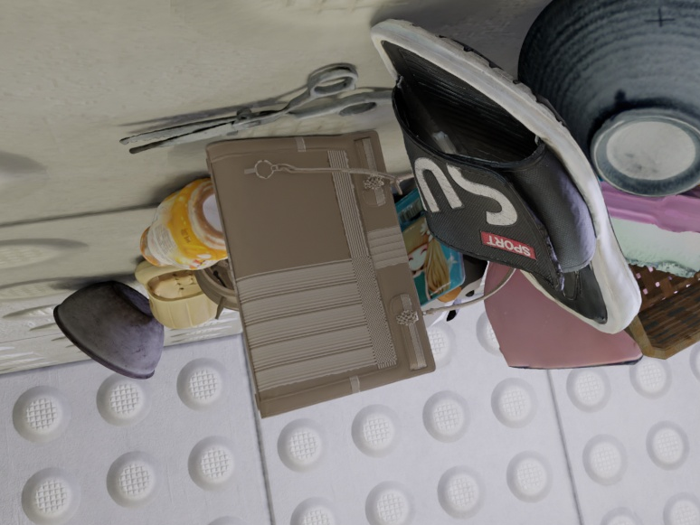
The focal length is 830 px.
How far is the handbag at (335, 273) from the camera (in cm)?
55.3
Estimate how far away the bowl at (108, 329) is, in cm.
102.0
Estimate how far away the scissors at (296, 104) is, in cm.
48.3
